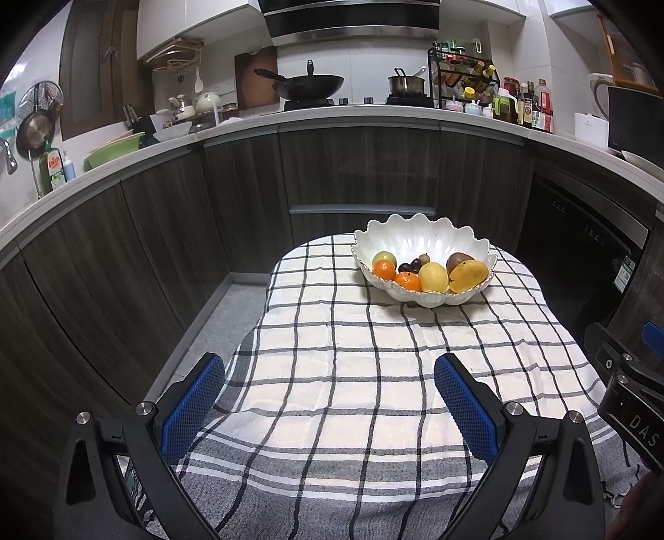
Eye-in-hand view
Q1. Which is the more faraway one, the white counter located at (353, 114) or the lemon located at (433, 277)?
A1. the white counter

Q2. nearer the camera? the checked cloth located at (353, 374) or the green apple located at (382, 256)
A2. the checked cloth

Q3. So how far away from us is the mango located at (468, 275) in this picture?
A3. 39.2 centimetres

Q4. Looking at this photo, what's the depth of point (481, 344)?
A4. 34.1 centimetres

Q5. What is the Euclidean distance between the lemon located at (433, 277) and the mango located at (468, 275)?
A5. 6.6 centimetres

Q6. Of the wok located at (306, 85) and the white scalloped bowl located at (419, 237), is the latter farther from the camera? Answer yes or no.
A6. no

